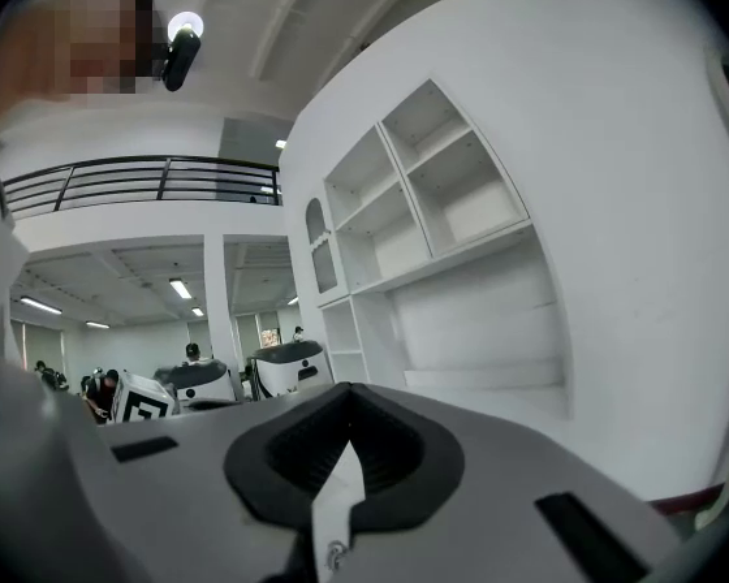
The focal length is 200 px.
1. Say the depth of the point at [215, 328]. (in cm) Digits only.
159.0
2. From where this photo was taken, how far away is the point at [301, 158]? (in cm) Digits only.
183.1
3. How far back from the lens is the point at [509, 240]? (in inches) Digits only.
19.9
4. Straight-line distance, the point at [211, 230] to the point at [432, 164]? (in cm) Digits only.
222.5
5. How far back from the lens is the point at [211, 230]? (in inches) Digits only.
68.5
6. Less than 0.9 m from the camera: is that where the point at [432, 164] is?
yes
